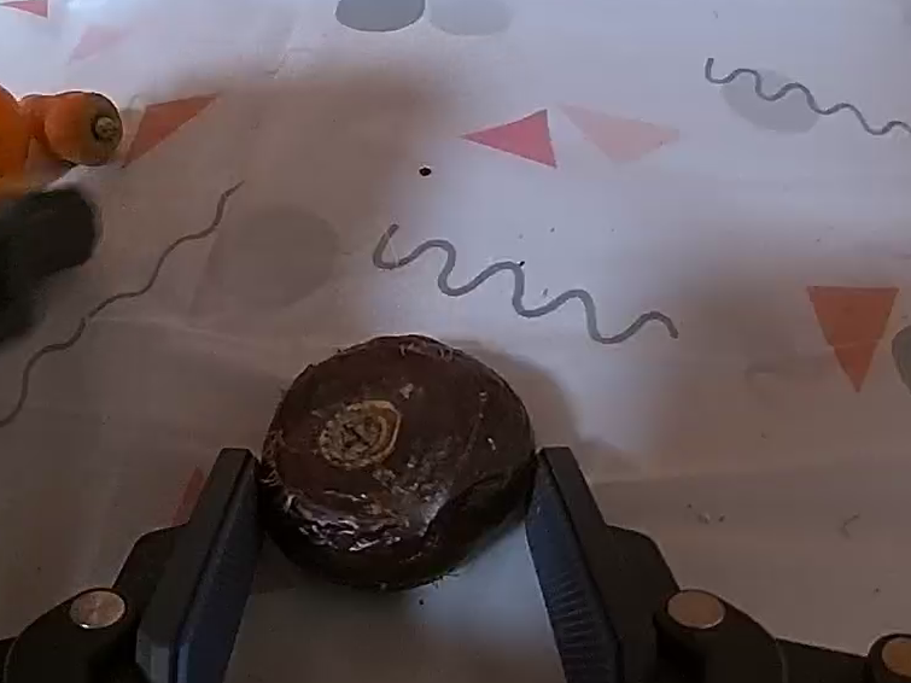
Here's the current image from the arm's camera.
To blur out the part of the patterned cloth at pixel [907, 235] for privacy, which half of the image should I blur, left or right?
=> Right.
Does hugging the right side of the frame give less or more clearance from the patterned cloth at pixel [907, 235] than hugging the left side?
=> Less.
